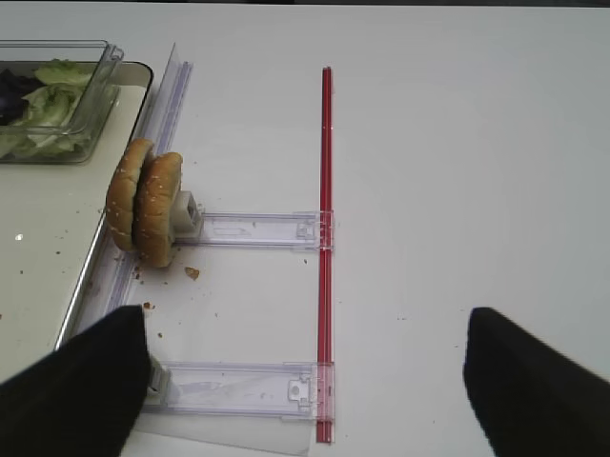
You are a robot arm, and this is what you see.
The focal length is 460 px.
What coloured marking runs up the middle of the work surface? A long, thin, straight red stripe runs up the middle of it.
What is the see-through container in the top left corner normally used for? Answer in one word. Storage
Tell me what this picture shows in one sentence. Brown bread bun pieces stand upright near clear plastic rails on a white surface, with leafy greens at the top left.
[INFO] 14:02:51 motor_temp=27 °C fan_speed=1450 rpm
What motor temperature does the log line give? The log line gives a motor temperature of 27 °C.
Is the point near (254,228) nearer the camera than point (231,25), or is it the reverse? The point near (254,228).
